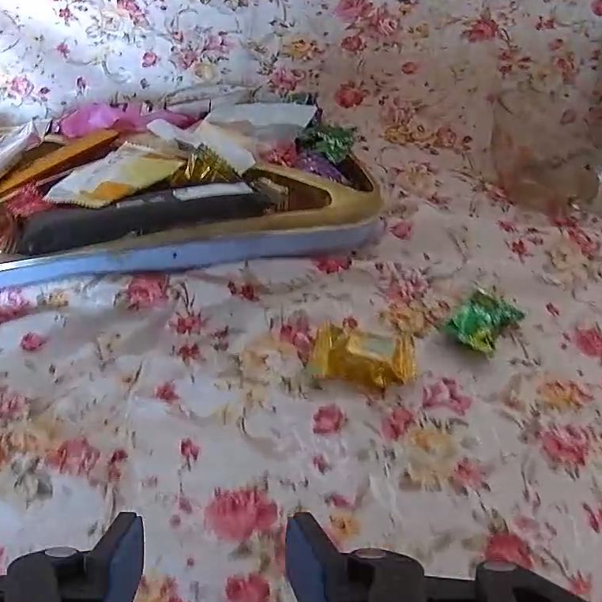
[request] Can u tell how long the gold candy near x=369, y=360 is
Answer in a sentence.
[reply] It's 4.9 cm long.
[request] Give your best guess for how wide the gold candy near x=369, y=360 is. Tell me briefly.
[reply] Just about 2.5 cm.
[request] If I'm looking through this camera, how far away is the gold candy near x=369, y=360? Tell me briefly.
[reply] Estimated at 26.2 cm.
